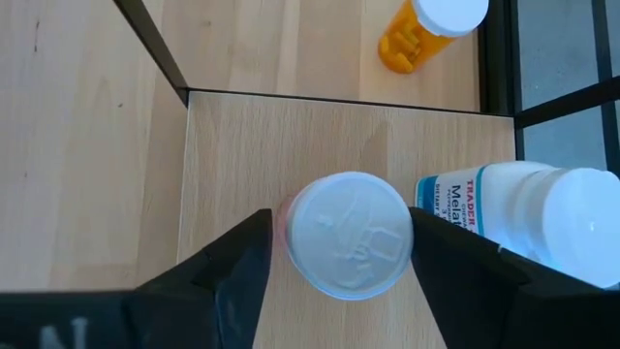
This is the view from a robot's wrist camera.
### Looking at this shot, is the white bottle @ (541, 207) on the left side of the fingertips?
No.

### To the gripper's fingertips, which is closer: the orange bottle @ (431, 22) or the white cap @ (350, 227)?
The white cap.

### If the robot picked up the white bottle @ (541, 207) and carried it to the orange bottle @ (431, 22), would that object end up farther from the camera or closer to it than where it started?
Farther.

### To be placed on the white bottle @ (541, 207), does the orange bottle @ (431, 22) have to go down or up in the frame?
Down.

